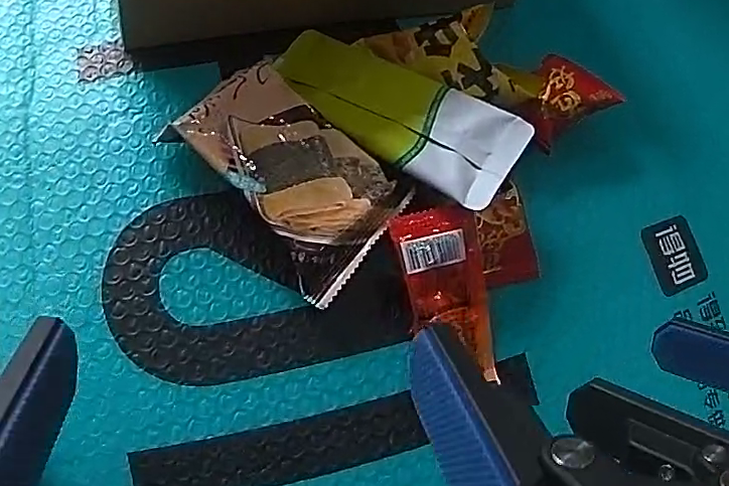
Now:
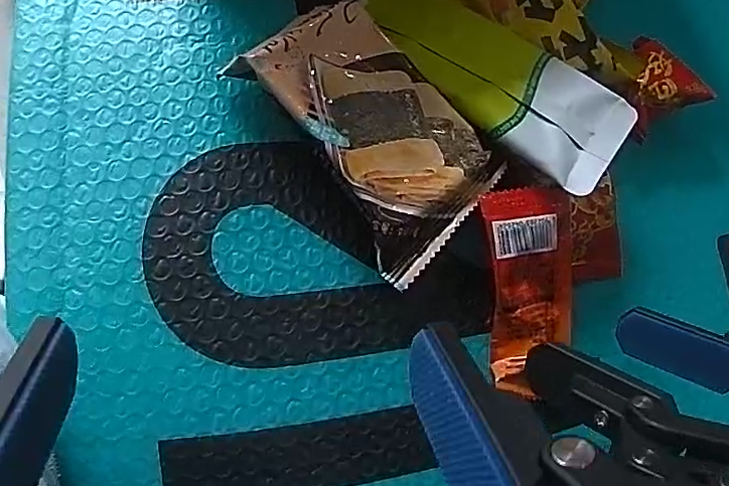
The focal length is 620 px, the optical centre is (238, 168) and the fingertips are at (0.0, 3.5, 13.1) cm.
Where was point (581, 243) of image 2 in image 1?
[492, 251]
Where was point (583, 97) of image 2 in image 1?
[479, 121]
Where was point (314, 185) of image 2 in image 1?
[243, 227]
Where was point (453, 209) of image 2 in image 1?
[364, 235]
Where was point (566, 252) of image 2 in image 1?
[477, 261]
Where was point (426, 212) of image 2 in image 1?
[338, 241]
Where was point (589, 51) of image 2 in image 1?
[485, 78]
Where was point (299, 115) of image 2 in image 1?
[221, 169]
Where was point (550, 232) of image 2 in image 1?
[457, 246]
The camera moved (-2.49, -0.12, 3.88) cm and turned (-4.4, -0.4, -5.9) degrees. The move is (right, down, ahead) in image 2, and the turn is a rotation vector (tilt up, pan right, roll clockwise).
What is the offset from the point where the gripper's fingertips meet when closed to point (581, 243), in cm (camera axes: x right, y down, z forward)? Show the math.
Same point in image 1: (492, 251)
Lens distortion: too large to triangulate
Depth by eye ≈ 21.2 cm
Right of the camera ≈ 13.3 cm
Down from the camera ≈ 2.9 cm
Offset = (right, down, depth) - fingertips = (13.3, 2.9, 21.2) - (0.0, 3.5, 13.1) = (13.3, -0.6, 8.1) cm
Would closing now pinch that exact spot? no
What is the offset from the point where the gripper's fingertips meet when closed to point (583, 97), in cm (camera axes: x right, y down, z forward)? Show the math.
Same point in image 1: (479, 121)
Lens distortion: too large to triangulate
Depth by eye ≈ 21.4 cm
Right of the camera ≈ 13.5 cm
Down from the camera ≈ -2.8 cm
Offset = (right, down, depth) - fingertips = (13.5, -2.8, 21.4) - (0.0, 3.5, 13.1) = (13.5, -6.3, 8.3) cm
Would closing now pinch that exact spot? no
